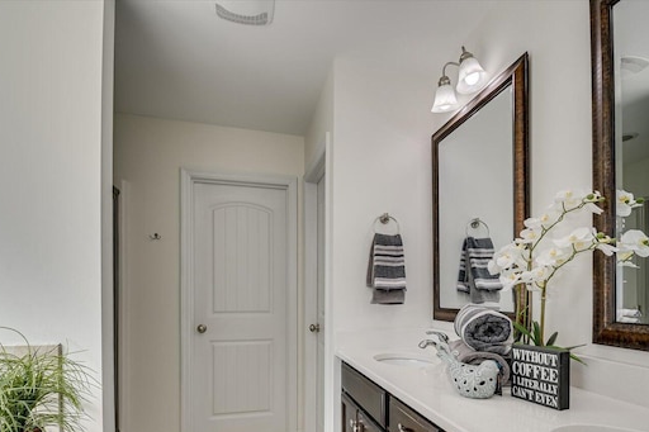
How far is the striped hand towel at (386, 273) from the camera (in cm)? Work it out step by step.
Opposite edges: (385, 233), (385, 304)
Physical size: about 37.5 cm
Size in pixels = 304 - 233 = 71 px
Focal length: about 420 px
Depth = focal length * physical size / size in pixels = 420 * 37.5 / 71 = 221.8 cm
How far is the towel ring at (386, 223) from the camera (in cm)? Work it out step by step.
Opposite edges: (373, 226), (400, 226)
Physical size: about 14.9 cm
Size in pixels = 400 - 373 = 27 px
Depth = focal length * physical size / size in pixels = 420 * 14.9 / 27 = 231.8 cm
